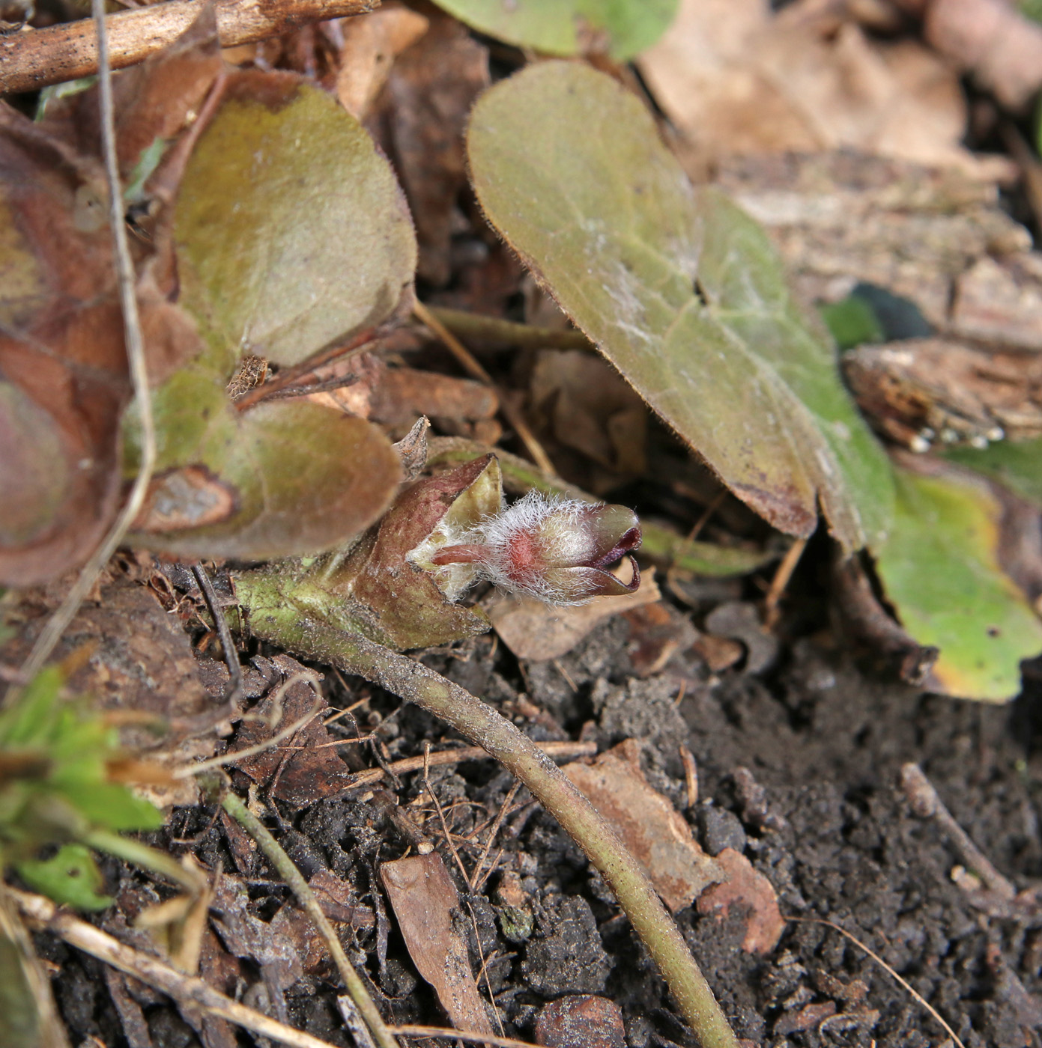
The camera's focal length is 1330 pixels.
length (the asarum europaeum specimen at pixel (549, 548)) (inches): 0.7
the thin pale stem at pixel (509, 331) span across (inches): 0.1
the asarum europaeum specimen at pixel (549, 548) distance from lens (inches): 4.3
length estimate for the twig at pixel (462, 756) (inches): 0.8
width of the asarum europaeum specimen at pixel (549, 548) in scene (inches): 0.3
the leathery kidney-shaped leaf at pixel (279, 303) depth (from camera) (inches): 4.1
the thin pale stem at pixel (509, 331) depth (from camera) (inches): 5.4
